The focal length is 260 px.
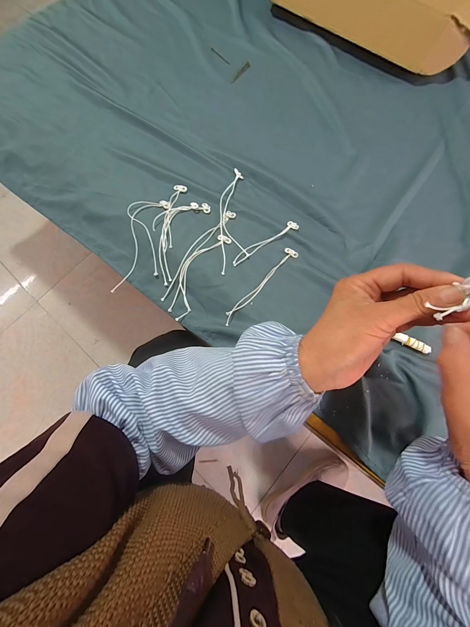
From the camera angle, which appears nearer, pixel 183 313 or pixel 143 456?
pixel 143 456

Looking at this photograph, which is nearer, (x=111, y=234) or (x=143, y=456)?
(x=143, y=456)

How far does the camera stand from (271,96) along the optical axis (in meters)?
0.543

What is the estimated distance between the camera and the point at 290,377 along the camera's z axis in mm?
214

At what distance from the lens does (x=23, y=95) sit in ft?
1.809

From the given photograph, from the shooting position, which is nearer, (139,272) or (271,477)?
(139,272)

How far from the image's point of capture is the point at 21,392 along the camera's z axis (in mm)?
878

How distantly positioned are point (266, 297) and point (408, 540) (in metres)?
0.315

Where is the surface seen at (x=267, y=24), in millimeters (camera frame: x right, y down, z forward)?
(75, -672, 602)

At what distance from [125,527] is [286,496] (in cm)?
62.0

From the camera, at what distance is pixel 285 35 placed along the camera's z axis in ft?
1.944

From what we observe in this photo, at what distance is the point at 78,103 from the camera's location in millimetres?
550

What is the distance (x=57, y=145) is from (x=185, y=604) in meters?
0.695

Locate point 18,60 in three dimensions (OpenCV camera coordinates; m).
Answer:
(-0.490, -0.573, 0.586)

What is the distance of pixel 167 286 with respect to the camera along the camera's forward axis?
0.422 meters

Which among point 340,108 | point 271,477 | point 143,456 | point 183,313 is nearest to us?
point 143,456

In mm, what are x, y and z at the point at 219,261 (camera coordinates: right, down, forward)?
(-25, -85, 420)

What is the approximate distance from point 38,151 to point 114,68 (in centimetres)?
27.5

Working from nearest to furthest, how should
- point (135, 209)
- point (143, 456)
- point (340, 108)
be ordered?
point (143, 456)
point (135, 209)
point (340, 108)

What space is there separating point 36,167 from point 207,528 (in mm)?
655

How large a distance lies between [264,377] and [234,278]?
0.223 metres

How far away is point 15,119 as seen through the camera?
0.530m

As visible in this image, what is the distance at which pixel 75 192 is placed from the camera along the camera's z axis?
48.0 cm
